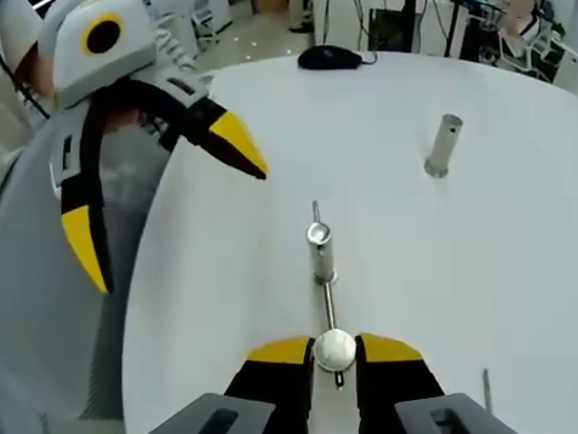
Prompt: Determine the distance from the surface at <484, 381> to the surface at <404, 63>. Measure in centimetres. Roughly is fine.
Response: It comes to 50 centimetres.

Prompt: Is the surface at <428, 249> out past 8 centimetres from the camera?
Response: Yep

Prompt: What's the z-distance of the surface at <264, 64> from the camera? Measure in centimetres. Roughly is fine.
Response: Estimated at 44 centimetres.

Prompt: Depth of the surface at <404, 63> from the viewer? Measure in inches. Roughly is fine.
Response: Maybe 15 inches.

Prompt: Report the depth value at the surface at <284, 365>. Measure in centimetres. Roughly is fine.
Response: Roughly 8 centimetres from the viewpoint.

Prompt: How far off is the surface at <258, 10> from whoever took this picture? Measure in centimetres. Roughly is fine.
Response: I'd say 380 centimetres.

